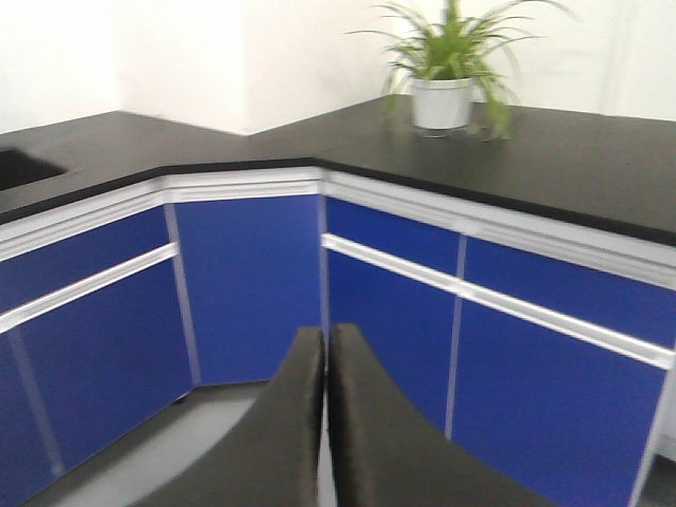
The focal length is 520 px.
### Is pixel (x=43, y=115) set back farther from the camera than the potted plant seen at (x=444, y=79)?
Yep

### Given pixel (x=150, y=137) and pixel (x=489, y=146), return the one closer to the camera.
pixel (x=489, y=146)

### Compute the depth of pixel (x=219, y=350) in camera coordinates. I need it in cm.
145

### What is the distance between the camera and pixel (x=542, y=393) (cm)?
102

### Compare the depth of pixel (x=228, y=56) and pixel (x=472, y=164); which is closer to the camera?
pixel (x=472, y=164)

### What's the spatial distance between the potted plant seen at (x=444, y=79) and pixel (x=228, y=56) (cm)?
56

### How far apart, point to point, are pixel (x=219, y=350) and pixel (x=489, y=146) (cm)?
90

